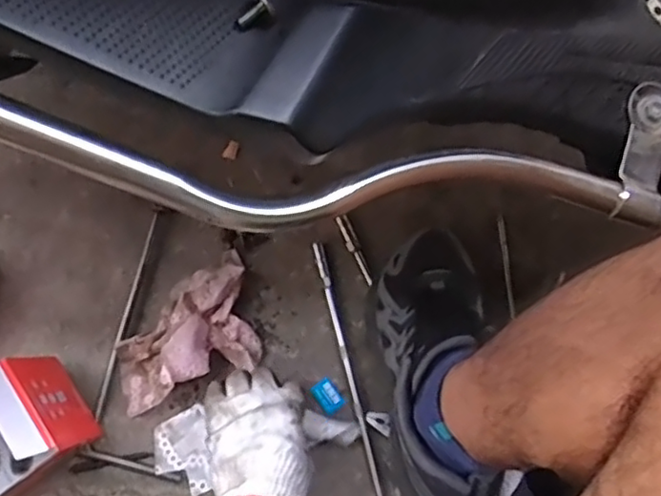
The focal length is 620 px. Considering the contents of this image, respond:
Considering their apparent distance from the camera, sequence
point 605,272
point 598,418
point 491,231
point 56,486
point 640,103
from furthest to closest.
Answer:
point 491,231
point 56,486
point 640,103
point 605,272
point 598,418

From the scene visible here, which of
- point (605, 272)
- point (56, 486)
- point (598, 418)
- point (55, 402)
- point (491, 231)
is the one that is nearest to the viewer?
point (598, 418)

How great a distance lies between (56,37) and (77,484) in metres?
0.519

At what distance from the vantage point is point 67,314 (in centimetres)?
64.2

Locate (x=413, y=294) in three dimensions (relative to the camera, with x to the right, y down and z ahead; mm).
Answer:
(77, 43, 600)

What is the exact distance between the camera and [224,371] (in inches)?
25.37

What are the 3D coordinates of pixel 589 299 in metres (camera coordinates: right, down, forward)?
(0.105, 0.020, 0.263)

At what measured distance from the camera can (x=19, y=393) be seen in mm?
506

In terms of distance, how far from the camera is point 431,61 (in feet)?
0.980

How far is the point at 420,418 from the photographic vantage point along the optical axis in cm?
52.9

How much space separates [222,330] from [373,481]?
0.211 m

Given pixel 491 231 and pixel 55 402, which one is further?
pixel 491 231

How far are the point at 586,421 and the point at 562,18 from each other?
213mm

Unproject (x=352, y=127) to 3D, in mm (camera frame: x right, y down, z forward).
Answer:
(9, -53, 270)

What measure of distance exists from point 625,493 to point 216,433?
0.389 meters

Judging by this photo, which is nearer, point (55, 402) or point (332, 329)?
point (55, 402)

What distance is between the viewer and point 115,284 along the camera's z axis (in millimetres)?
654

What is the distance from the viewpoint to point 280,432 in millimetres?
540

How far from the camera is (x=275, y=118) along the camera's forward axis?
0.240 metres

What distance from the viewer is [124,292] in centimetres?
65.1

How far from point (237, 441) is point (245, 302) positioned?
168mm

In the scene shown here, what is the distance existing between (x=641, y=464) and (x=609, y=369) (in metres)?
0.034

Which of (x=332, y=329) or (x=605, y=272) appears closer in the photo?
(x=605, y=272)
